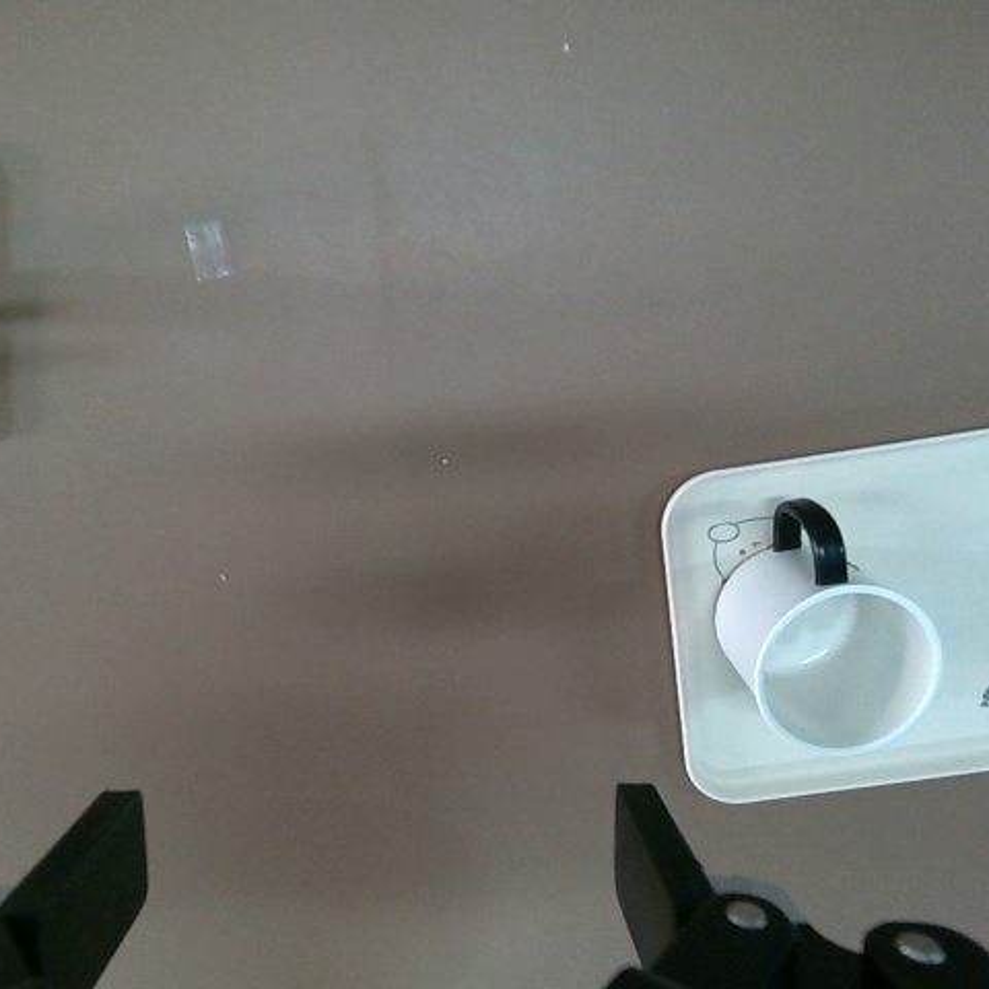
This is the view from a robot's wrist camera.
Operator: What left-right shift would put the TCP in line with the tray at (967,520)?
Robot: 321 mm right, more or less.
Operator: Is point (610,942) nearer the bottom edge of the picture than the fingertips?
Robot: Yes.
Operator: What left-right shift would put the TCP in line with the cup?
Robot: 250 mm right, more or less.
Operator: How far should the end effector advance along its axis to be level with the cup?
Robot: Close to 306 mm.
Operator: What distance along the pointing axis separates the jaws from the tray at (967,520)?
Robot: It's 303 mm.
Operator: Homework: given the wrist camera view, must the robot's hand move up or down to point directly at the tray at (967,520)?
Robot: It has to go up to point at the tray at (967,520).
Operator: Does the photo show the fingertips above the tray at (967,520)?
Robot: No.
